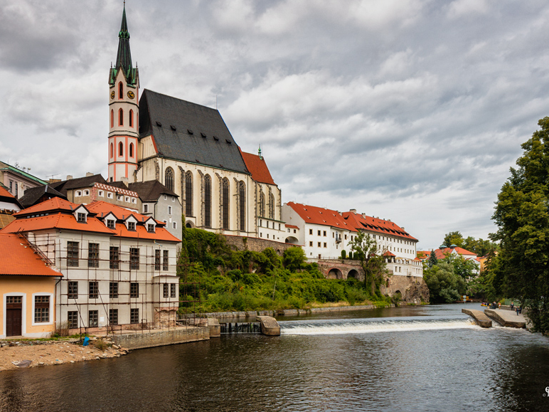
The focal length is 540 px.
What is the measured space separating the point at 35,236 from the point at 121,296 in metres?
7.12

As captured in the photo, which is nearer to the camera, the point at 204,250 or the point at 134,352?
the point at 134,352

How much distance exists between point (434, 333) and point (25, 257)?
104 ft

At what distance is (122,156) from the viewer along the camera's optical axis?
75.7 meters

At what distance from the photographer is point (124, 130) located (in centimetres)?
7613

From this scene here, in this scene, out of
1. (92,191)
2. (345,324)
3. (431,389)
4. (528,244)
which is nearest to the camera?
(431,389)

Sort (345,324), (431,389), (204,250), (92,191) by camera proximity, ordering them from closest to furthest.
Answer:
(431,389) → (345,324) → (92,191) → (204,250)

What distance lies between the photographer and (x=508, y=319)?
2020 inches

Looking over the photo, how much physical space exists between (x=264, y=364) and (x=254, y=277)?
137 ft

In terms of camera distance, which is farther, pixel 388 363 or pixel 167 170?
pixel 167 170

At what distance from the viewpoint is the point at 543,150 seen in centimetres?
3265

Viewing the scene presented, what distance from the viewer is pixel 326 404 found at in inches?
852

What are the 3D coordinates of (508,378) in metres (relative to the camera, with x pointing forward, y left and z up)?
(25.99, -11.21, -8.27)

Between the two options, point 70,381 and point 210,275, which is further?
point 210,275

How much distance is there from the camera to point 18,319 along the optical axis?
3113cm

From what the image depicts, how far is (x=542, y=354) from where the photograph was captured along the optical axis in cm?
3217

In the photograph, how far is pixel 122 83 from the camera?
77251 millimetres

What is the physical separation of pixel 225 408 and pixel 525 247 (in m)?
18.5

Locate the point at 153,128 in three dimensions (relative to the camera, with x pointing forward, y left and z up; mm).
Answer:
(78003, 17659, 11342)

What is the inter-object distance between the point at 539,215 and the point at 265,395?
58.1ft

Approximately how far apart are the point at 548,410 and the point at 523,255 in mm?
11604

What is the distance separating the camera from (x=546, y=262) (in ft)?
98.8

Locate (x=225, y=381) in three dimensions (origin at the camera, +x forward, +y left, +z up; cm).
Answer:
(2573, 234, -842)
